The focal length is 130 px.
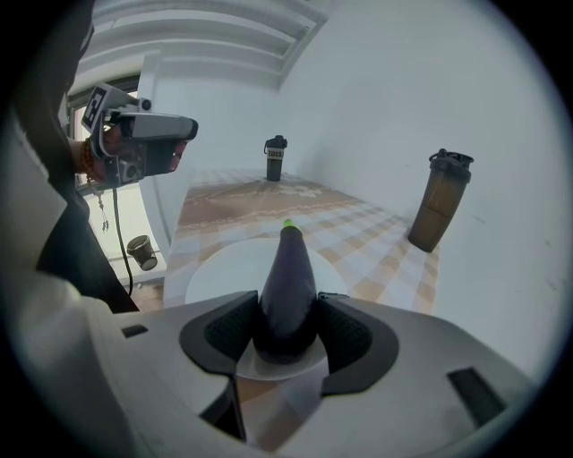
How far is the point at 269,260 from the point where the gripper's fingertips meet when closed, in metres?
0.060

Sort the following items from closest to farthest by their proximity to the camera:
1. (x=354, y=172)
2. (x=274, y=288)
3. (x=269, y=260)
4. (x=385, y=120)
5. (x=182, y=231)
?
(x=274, y=288)
(x=269, y=260)
(x=182, y=231)
(x=385, y=120)
(x=354, y=172)

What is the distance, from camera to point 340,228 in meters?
0.275

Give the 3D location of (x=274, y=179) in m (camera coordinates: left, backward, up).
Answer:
(0.065, -0.647, 0.241)

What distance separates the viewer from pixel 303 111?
68.0cm

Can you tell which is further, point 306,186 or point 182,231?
point 306,186

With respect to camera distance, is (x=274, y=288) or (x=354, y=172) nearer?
(x=274, y=288)

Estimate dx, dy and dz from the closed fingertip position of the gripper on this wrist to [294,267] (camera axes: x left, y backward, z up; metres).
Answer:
(-0.013, -0.005, 0.020)

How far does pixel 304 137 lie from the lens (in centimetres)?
72.5

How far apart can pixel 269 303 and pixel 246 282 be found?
0.048m

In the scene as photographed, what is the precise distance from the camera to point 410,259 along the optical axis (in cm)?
19.7

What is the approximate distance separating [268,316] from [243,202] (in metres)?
0.310

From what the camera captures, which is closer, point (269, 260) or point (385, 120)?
point (269, 260)

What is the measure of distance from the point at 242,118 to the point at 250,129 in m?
0.106

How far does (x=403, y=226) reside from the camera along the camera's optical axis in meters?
0.328

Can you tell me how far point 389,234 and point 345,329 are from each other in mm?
297

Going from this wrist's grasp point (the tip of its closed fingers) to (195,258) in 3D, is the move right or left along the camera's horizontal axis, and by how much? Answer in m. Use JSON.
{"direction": "left", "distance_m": 0.114}

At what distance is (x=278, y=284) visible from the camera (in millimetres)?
103

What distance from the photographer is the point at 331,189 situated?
2.041 ft

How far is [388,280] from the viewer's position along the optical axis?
6.09 inches

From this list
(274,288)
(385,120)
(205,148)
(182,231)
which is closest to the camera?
(274,288)

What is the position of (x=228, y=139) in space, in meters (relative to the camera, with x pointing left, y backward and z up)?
(0.447, -0.877, 0.678)

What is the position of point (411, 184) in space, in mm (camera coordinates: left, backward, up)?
(-421, -354, 147)

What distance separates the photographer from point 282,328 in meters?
0.082

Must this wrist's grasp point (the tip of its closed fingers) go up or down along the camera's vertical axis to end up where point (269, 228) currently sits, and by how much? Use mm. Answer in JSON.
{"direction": "up", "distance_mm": 52}

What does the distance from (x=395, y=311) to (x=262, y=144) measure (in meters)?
1.246

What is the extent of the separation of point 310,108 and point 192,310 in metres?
0.954
